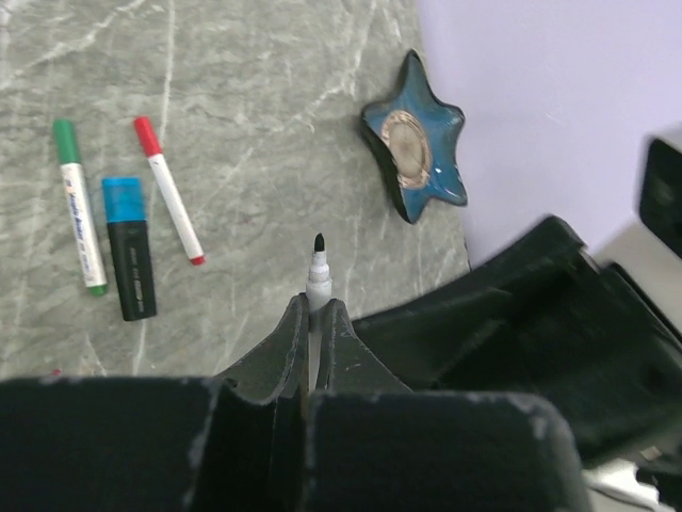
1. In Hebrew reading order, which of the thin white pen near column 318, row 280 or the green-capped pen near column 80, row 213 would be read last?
the green-capped pen
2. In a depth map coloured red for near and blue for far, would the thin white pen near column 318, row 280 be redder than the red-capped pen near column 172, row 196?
yes
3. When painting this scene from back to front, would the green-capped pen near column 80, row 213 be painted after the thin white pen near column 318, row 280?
no
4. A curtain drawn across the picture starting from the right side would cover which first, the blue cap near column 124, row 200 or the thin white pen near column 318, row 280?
the thin white pen
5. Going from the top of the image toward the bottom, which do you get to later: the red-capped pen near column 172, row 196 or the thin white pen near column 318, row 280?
the thin white pen
